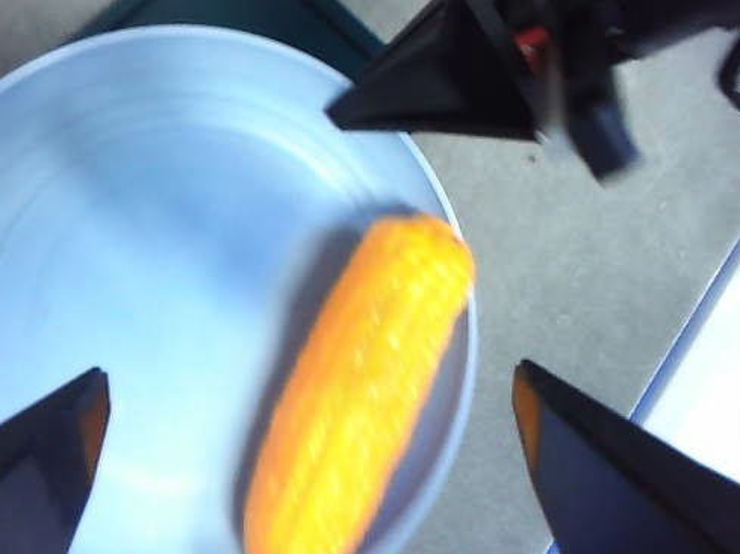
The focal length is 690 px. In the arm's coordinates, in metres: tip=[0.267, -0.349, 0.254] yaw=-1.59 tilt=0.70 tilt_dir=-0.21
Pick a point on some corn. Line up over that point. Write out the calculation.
Corn: at (354, 394)
Going straight down, the gripper lands at: (246, 425)
Gap right in the image ≈ 0.031 m
Gap up in the image ≈ 0.007 m
Image right, in the arm's axes = (cos(yaw), sin(yaw)) = (cos(-1.59), sin(-1.59)) = (-0.019, -1.000)
Image up, in the arm's axes = (-sin(yaw), cos(yaw)) = (1.000, -0.019)
Move = gap right * image right + gap up * image up = 0.031 * (-0.019, -1.000) + 0.007 * (1.000, -0.019) = (0.006, -0.031) m
Target = tip + move = (0.267, -0.349) + (0.006, -0.031) = (0.273, -0.380) m
Distance to move = sqrt(0.006^2 + (-0.031)^2) = 0.032 m
Already lined up (within 0.02 m)? 0.032 >= 0.02, so no
